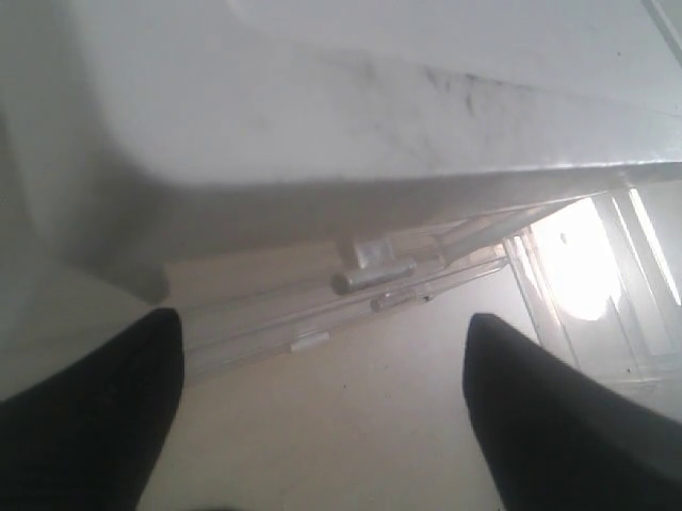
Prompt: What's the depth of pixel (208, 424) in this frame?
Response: 282 millimeters

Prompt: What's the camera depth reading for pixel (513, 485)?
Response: 97 millimeters

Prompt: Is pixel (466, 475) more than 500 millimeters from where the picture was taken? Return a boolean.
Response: False

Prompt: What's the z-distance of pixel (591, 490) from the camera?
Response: 71 millimeters

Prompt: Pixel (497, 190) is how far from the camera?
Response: 81 millimeters

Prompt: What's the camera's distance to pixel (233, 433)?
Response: 288 millimeters

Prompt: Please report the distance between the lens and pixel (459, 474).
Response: 370 millimeters

